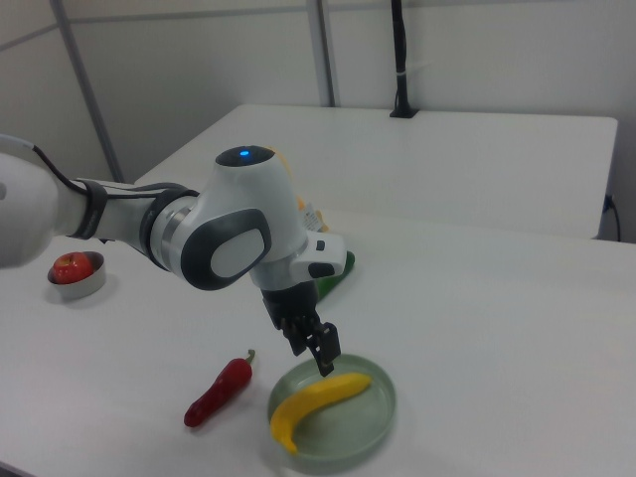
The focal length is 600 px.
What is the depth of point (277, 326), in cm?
89.8
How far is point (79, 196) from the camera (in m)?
0.649
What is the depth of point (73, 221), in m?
0.652
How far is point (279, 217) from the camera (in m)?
0.706
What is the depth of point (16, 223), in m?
0.502
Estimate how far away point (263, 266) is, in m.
0.741
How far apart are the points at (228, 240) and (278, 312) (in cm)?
17.8
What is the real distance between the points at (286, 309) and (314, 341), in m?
0.076
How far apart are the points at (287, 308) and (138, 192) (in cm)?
23.7
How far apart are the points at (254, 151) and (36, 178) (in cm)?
24.6
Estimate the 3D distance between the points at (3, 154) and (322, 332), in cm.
43.6
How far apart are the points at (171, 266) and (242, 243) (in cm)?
8.6
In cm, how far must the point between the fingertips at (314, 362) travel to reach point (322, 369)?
4.0
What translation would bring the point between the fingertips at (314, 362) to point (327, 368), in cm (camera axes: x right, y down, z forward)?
1.9, 0.0, -4.3
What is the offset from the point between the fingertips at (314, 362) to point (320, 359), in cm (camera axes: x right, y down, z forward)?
0.9, -1.6, -5.9
